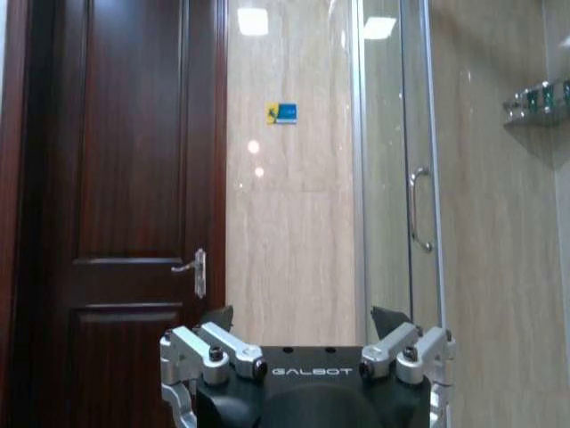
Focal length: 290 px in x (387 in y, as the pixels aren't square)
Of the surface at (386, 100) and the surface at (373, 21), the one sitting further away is the surface at (373, 21).
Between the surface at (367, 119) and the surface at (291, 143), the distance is 30 centimetres.
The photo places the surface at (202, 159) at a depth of 120 centimetres.
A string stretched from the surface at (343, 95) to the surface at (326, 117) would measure 10 centimetres.
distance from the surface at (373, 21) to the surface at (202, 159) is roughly 80 centimetres
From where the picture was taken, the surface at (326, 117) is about 115 centimetres away.
